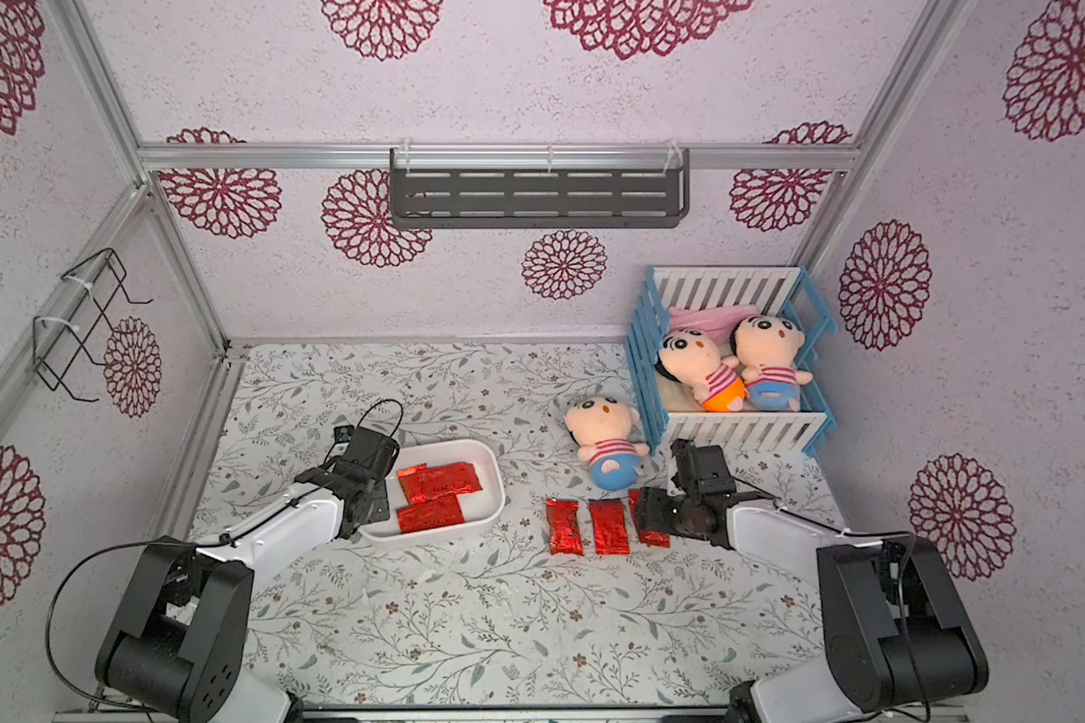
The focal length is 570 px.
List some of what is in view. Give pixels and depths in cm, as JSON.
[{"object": "plush doll orange shorts", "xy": [693, 359], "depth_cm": 103.0}, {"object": "pink blanket", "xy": [718, 324], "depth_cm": 111.7}, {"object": "plush doll blue shorts crib", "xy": [767, 347], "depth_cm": 102.0}, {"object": "blue white toy crib", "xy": [723, 358], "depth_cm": 105.4}]
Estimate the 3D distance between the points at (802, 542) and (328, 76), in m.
0.882
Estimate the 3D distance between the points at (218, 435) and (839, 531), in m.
0.996
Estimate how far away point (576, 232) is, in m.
1.097
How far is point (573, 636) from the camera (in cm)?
85.2
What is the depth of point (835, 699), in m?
0.526
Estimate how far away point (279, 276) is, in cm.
115.2
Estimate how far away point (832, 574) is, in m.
0.484
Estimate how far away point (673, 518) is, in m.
0.837
